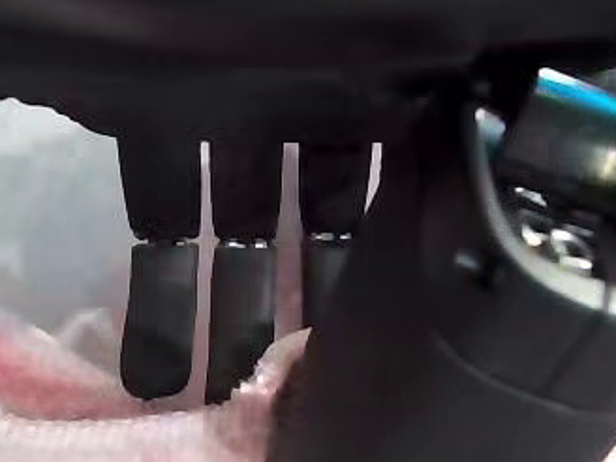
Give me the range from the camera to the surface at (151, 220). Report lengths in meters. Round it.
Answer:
roughly 0.14 m
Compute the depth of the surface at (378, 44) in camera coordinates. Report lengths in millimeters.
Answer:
roughly 52 mm
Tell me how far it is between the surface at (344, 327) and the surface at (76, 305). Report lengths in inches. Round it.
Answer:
roughly 8 in
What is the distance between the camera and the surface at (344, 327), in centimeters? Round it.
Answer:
roughly 7 cm
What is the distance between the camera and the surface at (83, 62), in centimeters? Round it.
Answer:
roughly 6 cm
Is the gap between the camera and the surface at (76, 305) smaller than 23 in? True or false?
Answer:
true
